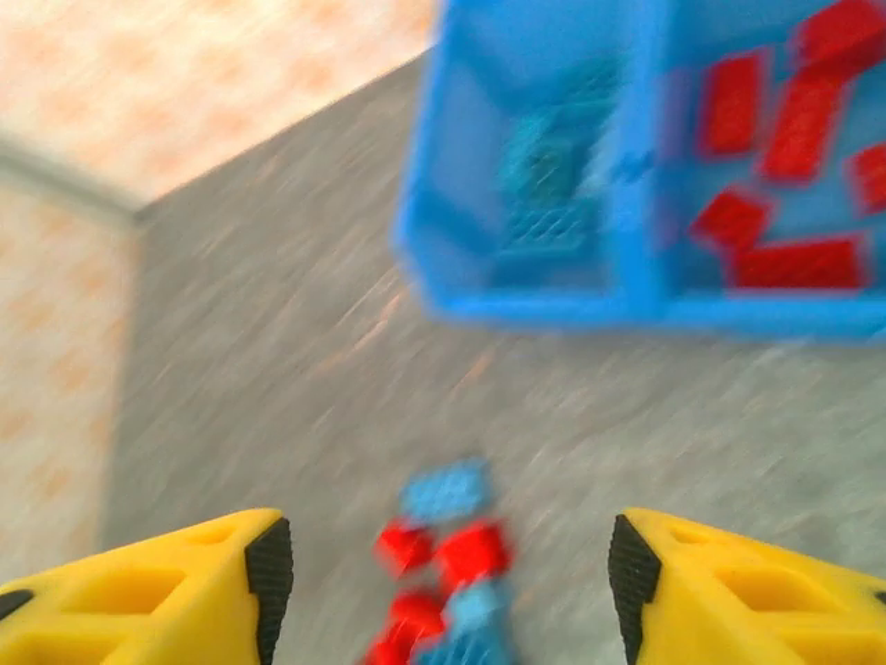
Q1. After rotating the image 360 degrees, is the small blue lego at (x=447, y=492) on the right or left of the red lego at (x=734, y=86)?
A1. left

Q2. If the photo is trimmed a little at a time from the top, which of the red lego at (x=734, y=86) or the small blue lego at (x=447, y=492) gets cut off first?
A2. the red lego

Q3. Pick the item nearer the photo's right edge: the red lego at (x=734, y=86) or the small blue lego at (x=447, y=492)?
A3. the red lego

